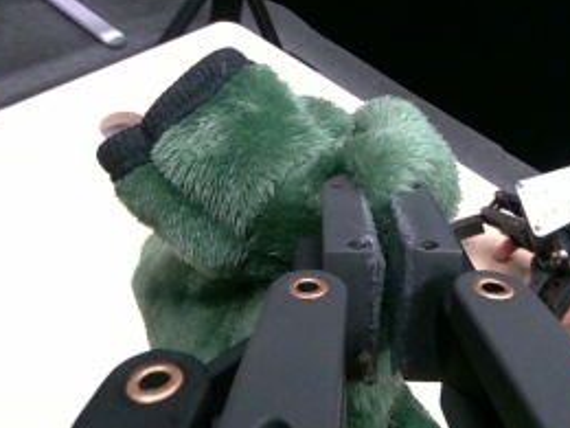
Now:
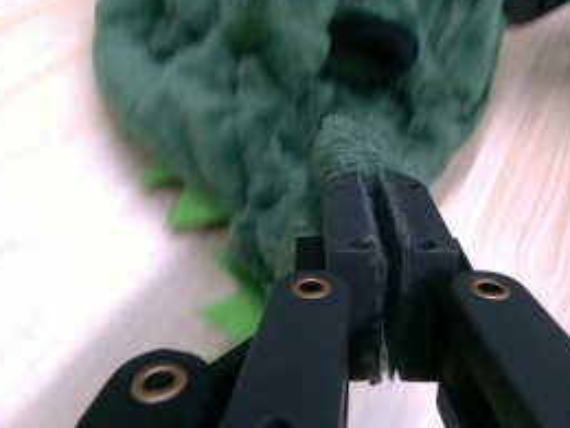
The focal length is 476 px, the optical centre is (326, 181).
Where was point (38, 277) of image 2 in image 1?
out of view
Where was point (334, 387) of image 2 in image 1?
on the gripper
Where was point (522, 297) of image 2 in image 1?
on the gripper
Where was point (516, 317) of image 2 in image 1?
on the gripper
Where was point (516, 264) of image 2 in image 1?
out of view
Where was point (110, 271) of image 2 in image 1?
out of view
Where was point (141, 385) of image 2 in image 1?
on the gripper
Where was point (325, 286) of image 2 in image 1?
on the gripper
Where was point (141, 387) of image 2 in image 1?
on the gripper
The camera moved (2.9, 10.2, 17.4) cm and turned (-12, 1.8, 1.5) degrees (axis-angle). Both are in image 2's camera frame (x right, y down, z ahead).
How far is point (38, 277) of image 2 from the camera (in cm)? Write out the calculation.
Same point in image 1: out of view, so can't triangulate
Depth ≈ 14.9 cm
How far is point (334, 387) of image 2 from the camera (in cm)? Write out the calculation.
Same point in image 1: it moves with the camera, so can't triangulate
Depth ≈ 5.3 cm
